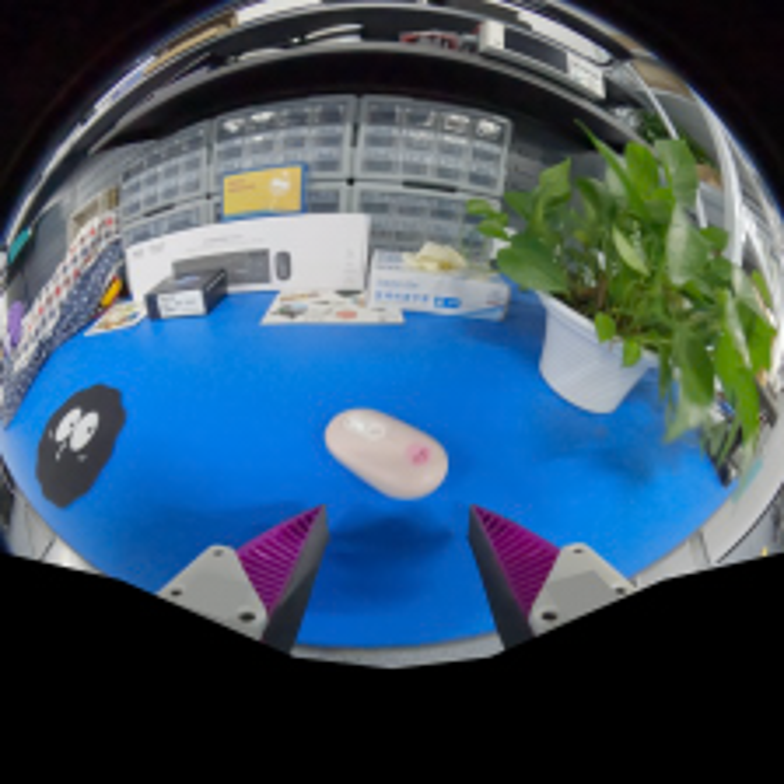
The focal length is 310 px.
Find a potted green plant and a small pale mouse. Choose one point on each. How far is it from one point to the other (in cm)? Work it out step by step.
Potted green plant: pixel (628, 285), depth ≈ 21.2 cm
Small pale mouse: pixel (397, 460), depth ≈ 21.4 cm
Gap in the image plane ≈ 26.8 cm
Depth gap = 21.4 - 21.2 = 0.2 cm
Total distance = √(gap in the image plane² + depth gap²) = √(26.8² + 0.2²) = 26.8 cm
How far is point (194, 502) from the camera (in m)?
0.190
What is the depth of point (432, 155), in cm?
42.8
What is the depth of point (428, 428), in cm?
27.8
